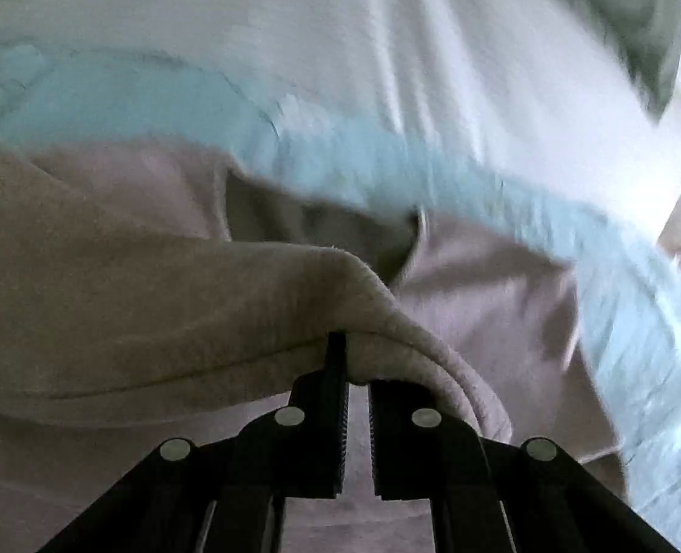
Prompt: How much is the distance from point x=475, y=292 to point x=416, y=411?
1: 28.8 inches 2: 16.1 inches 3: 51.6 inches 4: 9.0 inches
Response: 4

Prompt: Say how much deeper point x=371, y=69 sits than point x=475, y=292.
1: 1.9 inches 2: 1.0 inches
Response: 1

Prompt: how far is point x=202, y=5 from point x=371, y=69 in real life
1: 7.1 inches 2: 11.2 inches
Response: 1

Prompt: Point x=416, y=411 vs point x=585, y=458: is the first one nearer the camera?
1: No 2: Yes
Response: 2

